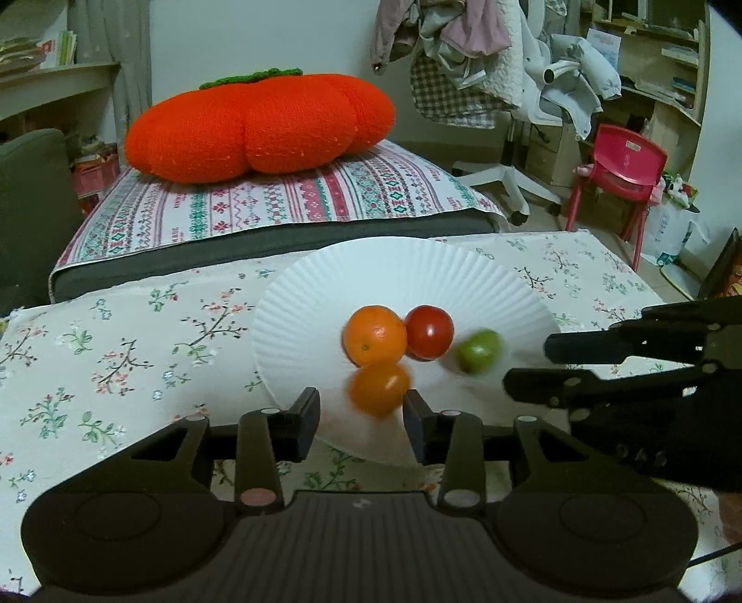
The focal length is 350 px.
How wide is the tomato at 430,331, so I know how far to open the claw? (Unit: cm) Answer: 3 cm
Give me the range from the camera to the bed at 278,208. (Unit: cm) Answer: 33 cm
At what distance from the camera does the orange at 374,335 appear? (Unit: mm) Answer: 217 mm
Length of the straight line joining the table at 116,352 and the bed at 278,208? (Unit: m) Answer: 0.21 m
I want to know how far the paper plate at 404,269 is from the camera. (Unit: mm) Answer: 292 mm
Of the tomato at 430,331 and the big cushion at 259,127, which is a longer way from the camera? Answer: The big cushion
